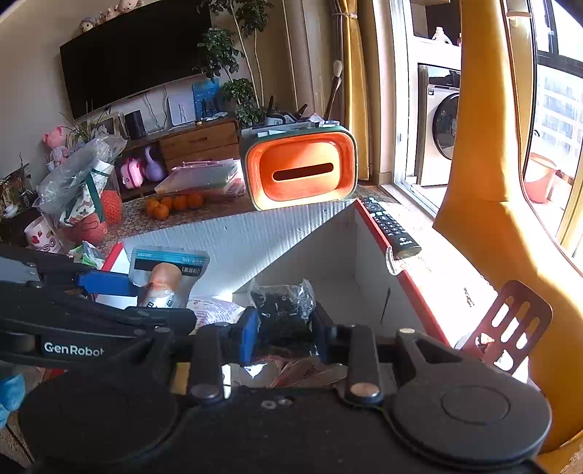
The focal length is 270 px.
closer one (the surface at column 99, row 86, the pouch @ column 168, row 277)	pouch @ column 168, row 277
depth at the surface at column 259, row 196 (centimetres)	43
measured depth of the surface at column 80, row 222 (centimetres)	46
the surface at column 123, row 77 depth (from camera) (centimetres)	138
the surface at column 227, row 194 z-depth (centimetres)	56
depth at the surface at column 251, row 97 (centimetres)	160
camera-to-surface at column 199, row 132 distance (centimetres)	154
